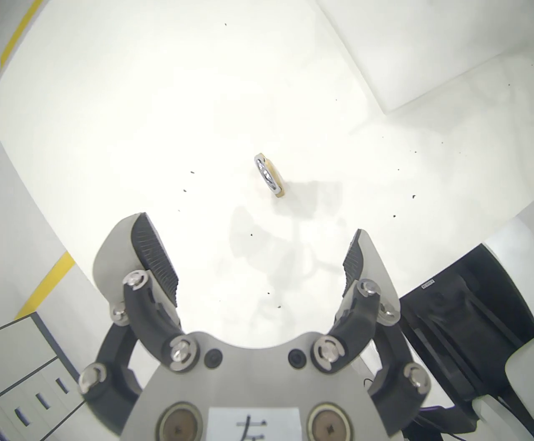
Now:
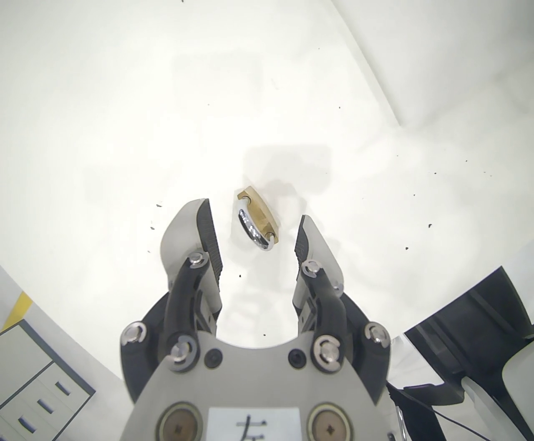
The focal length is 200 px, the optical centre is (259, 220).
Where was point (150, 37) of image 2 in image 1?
[201, 48]
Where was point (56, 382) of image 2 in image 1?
[57, 379]
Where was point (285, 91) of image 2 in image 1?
[295, 87]
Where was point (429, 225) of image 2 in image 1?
[413, 196]
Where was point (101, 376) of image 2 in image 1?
hidden
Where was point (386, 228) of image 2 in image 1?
[376, 197]
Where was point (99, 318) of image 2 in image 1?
hidden
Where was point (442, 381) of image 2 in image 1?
[452, 404]
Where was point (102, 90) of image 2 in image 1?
[161, 84]
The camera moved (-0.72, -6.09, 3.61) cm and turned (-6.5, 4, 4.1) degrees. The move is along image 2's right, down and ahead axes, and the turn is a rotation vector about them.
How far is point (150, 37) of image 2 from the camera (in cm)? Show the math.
In image 1: (201, 48)
Lens distortion: too large to triangulate
Depth by eye ≈ 14.2 cm
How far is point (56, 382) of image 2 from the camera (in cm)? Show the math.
In image 1: (57, 379)
Lens distortion: too large to triangulate
Depth by eye ≈ 123.0 cm
